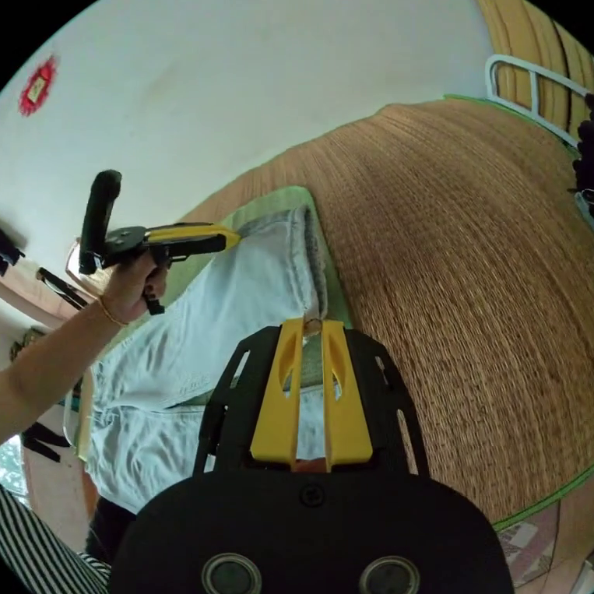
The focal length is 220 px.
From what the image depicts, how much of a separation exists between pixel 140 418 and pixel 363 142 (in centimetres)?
99.2

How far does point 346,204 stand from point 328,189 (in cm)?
8.9

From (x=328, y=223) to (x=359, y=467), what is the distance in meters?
0.43

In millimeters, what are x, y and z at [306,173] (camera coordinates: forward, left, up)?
(583, -22, 359)

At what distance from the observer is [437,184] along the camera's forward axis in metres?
0.34

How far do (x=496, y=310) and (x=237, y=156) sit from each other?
92.4cm

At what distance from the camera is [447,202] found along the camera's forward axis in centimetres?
31.6

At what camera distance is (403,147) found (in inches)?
17.76

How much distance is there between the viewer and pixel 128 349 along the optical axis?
2.052 feet

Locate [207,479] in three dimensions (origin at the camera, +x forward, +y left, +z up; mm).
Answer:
(42, 25, -47)

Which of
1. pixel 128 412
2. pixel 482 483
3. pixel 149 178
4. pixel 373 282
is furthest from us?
pixel 149 178

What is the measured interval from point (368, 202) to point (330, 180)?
0.521 feet

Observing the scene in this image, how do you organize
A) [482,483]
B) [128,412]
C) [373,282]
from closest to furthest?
[482,483] → [373,282] → [128,412]

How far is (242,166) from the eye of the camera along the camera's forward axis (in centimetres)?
79.4

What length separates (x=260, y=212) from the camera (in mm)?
576

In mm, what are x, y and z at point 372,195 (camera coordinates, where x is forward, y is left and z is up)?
(407, -149, 210)

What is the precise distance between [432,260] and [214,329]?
15.96 inches

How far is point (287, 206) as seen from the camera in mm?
524

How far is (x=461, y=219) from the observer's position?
0.946 ft

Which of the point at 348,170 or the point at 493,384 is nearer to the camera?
the point at 493,384

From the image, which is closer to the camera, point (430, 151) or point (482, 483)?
point (482, 483)

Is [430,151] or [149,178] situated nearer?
[430,151]

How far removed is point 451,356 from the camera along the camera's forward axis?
0.685 ft
